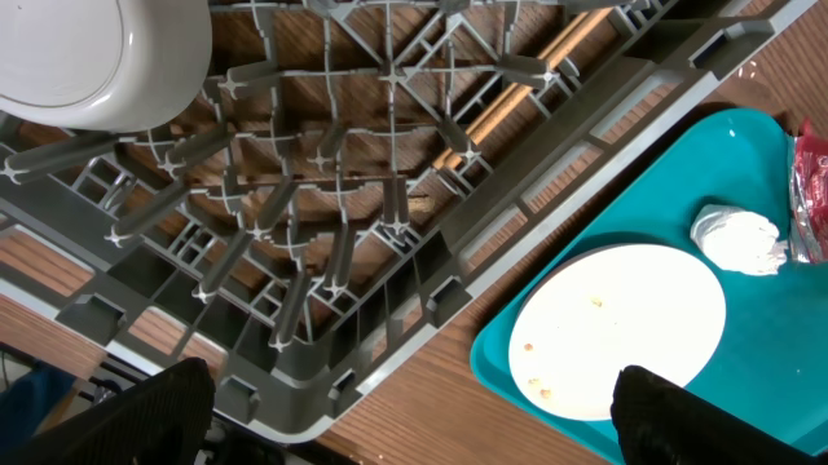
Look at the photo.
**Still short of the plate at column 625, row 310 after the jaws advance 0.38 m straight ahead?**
no

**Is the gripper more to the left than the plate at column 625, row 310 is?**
yes

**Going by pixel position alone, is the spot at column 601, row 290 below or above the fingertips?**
above

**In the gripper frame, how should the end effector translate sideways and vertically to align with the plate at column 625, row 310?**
right 0.183 m / down 0.149 m

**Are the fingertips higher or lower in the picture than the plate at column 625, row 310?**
lower

